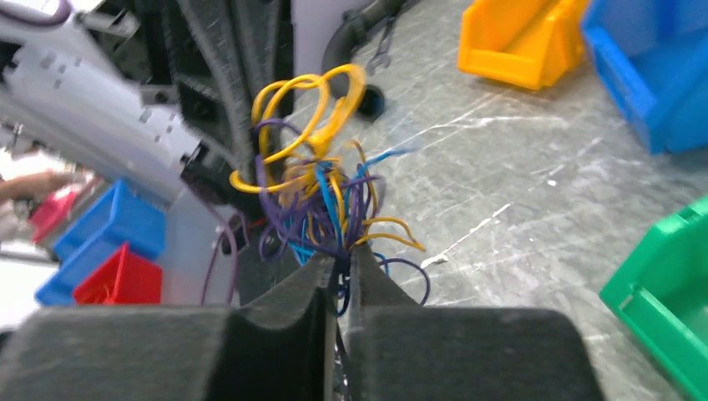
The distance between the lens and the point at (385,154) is 19 inches.
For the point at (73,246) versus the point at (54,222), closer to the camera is the point at (73,246).
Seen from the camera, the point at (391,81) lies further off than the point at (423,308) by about 22 inches.
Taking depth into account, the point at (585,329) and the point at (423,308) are 11 inches apart.
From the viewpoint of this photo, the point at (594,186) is 12 inches away.
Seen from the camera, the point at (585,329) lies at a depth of 10 inches.
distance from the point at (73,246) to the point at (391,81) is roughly 29 inches
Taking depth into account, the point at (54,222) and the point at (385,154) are 49 inches apart.
